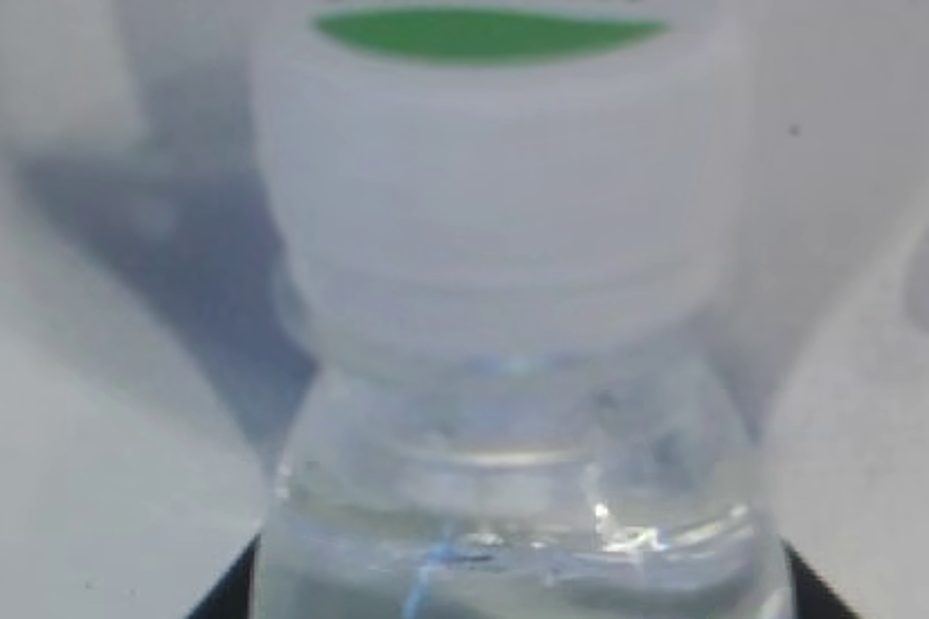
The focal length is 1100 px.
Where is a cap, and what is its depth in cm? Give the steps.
Location: (493, 129)
Opposite edges: (261, 166), (736, 151)
Size in pixels = sqrt((736 - 261)^2 + (166 - 151)^2) = 475 px
Real size ≈ 4.7 cm
Distance from the camera = focal length * real size / size in pixels = 1100 * 4.7 / 475 = 10.9 cm
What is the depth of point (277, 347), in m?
0.125
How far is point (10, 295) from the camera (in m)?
0.124
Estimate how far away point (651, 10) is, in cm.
10.2
